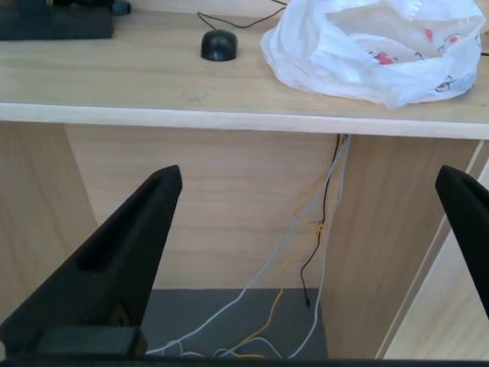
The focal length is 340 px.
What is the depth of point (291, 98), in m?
0.390
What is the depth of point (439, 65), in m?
0.364
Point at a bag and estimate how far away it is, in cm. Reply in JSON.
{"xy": [379, 46], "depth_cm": 56.0}
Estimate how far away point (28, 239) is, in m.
0.759
